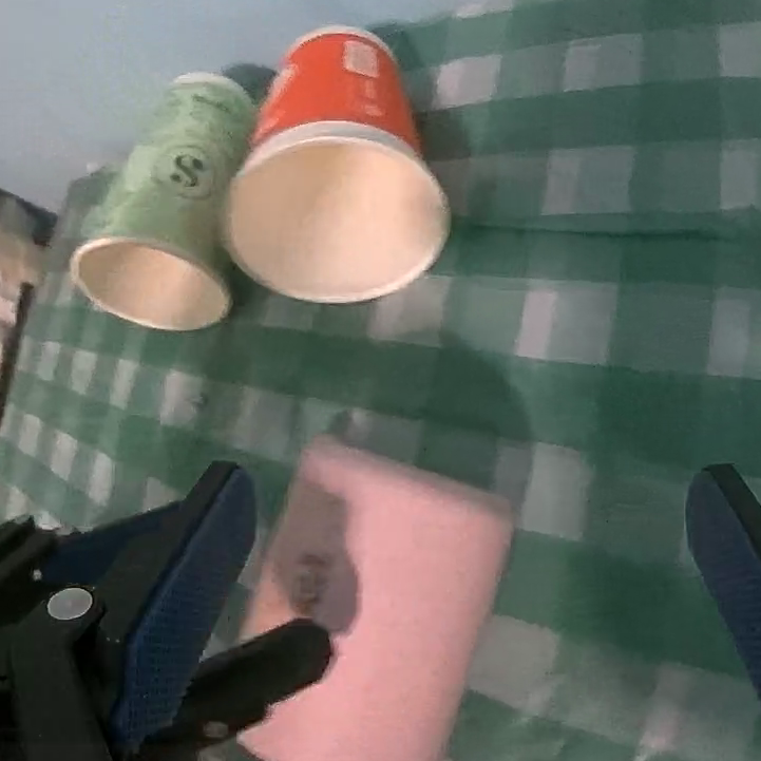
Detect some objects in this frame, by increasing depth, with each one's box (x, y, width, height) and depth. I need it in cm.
- red paper cup: [227, 27, 223, 276]; 27.9 cm
- green paper cup: [71, 73, 185, 257]; 33.5 cm

